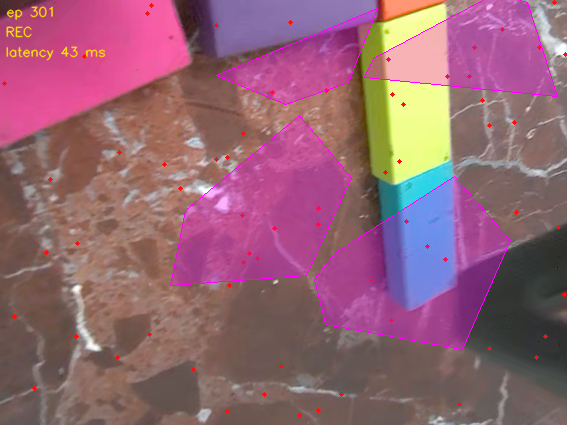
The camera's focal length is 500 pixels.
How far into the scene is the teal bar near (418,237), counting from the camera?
Around 21.4 centimeters
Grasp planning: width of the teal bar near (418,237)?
Around 3.3 centimeters
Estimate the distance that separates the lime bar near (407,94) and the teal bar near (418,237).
Around 5.9 centimeters
